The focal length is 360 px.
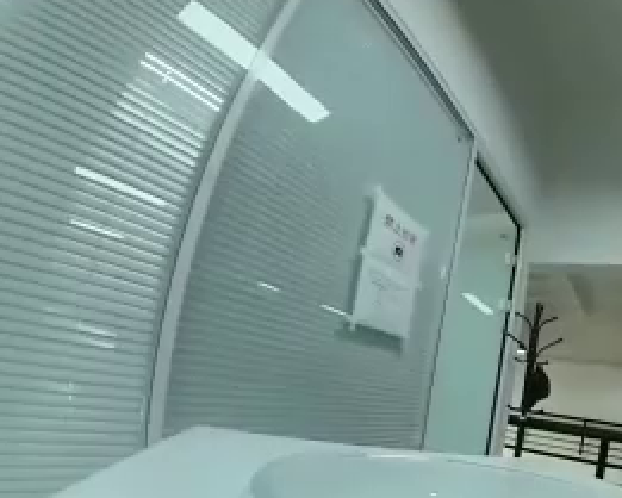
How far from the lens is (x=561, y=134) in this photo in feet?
8.244

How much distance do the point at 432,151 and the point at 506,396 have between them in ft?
5.076

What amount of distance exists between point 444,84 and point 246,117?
1004 mm

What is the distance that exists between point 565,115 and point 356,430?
116.65 inches

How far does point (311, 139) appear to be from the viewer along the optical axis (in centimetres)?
111.1

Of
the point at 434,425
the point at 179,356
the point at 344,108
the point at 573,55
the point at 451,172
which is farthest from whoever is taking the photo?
the point at 573,55

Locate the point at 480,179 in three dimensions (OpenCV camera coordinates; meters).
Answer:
(0.888, -0.429, 1.919)

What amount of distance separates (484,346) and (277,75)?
1.662 m

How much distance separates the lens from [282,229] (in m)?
1.022

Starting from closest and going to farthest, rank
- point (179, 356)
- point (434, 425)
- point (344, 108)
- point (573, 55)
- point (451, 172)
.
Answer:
point (179, 356), point (344, 108), point (434, 425), point (451, 172), point (573, 55)

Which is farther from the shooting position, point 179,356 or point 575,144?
point 575,144

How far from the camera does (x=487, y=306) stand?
6.202ft

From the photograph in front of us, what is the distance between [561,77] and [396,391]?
265.9 centimetres

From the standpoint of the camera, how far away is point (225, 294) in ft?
2.939

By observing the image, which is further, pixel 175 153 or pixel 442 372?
pixel 442 372

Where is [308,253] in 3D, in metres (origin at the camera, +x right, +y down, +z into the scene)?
(-0.007, 0.013, 1.069)

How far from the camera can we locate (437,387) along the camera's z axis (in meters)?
1.439

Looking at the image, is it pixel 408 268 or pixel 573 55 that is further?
pixel 573 55

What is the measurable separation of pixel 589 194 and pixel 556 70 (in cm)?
99.9

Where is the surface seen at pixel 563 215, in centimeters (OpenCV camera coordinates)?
(170.9, -35.6, 220.3)

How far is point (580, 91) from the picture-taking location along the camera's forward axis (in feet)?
7.703

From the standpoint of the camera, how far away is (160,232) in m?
0.817

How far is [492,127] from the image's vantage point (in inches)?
75.70
